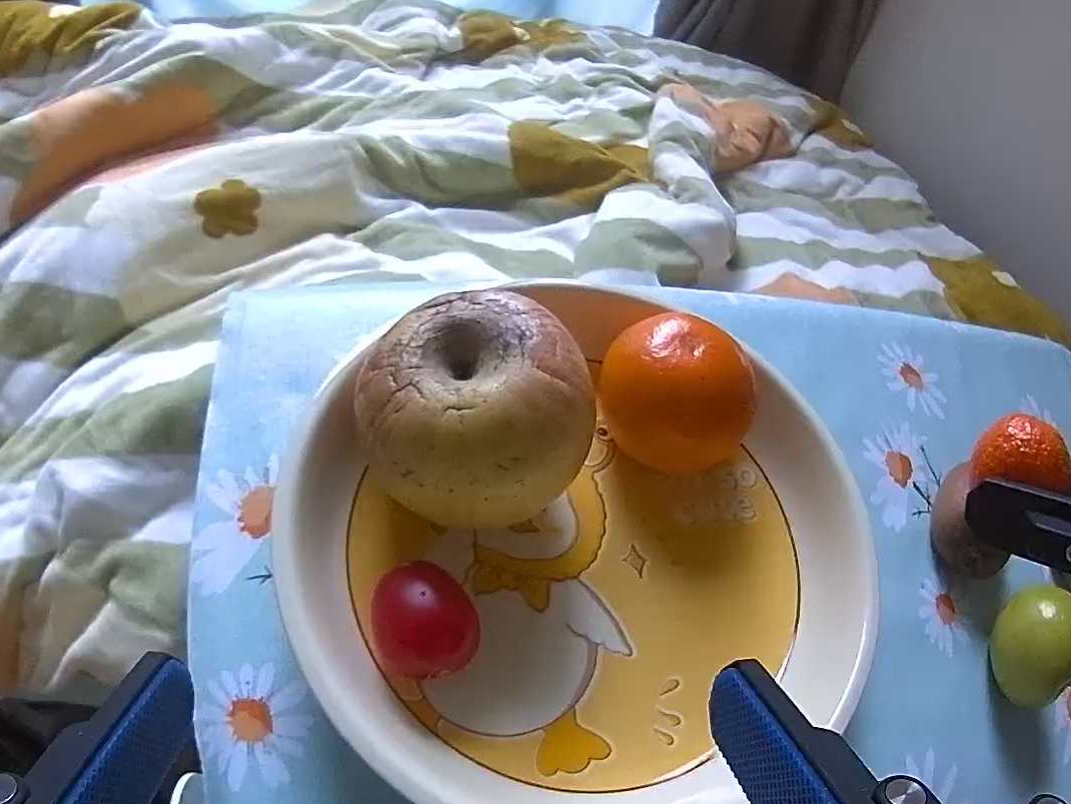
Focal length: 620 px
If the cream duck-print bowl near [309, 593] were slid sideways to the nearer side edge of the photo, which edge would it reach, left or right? left
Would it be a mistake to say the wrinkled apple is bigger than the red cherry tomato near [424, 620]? no
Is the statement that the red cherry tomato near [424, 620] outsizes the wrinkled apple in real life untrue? yes
